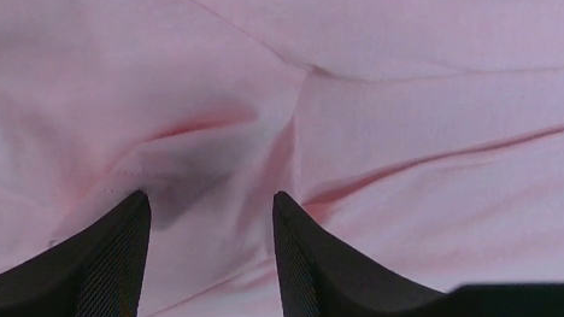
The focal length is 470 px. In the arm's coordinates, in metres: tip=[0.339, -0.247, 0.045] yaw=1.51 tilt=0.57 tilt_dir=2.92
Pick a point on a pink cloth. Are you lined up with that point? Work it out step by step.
Pink cloth: at (365, 33)
Where the gripper would land: (204, 174)
Gap right in the picture: about 0.055 m
Gap up in the picture: about 0.049 m
Picture right, in the arm's axes = (cos(yaw), sin(yaw)) = (cos(1.51), sin(1.51)) = (0.061, 0.998)
Picture up, in the arm's axes = (-sin(yaw), cos(yaw)) = (-0.998, 0.061)
Move = gap right * picture right + gap up * picture up = 0.055 * (0.061, 0.998) + 0.049 * (-0.998, 0.061) = (-0.046, 0.058) m
Goal = tip + move = (0.339, -0.247) + (-0.046, 0.058) = (0.293, -0.189) m
Distance to move = sqrt((-0.046)^2 + 0.058^2) = 0.074 m
Lined up (within 0.02 m)? 0.074 >= 0.02, so no
